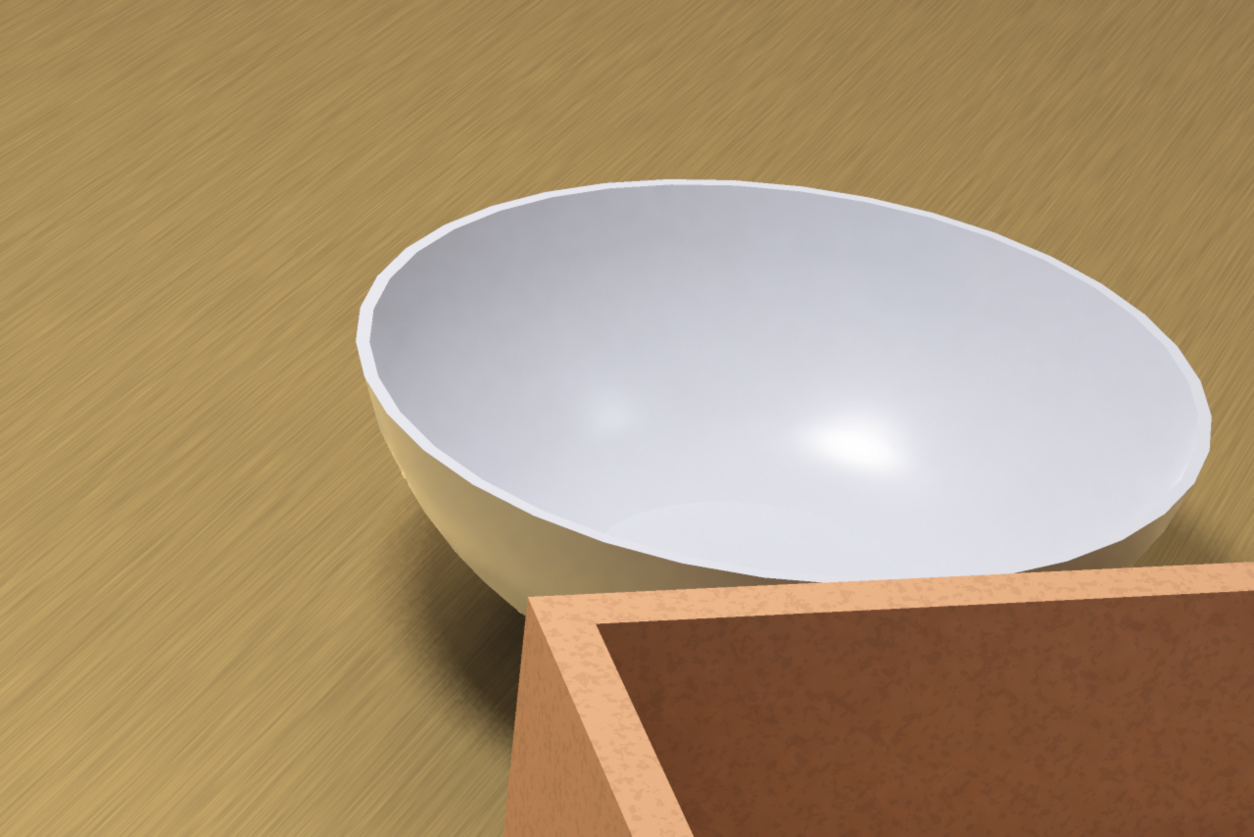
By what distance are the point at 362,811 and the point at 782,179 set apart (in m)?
0.353

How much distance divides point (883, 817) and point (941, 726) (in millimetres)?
23

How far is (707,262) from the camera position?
0.893 meters

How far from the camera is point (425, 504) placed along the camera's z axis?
0.779 metres

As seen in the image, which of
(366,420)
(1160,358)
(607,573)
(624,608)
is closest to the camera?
(624,608)

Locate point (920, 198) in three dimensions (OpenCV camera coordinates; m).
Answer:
(0.085, -0.064, 1.050)

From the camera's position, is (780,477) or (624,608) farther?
(780,477)

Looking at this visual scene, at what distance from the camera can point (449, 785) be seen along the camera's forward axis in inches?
29.95

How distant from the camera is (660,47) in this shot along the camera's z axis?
1.132m

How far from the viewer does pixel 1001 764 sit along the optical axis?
28.43 inches

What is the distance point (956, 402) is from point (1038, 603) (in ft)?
0.587

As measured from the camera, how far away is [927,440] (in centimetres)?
87.8

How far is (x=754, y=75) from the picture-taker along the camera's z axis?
1119 millimetres

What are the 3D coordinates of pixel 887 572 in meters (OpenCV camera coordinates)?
(0.061, 0.036, 0.850)

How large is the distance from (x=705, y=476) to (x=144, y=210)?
202 millimetres

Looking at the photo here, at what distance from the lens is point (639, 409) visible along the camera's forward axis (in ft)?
2.895

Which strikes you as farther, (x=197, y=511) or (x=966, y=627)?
(x=197, y=511)

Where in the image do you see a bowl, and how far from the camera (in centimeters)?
[768,394], 89.0 centimeters
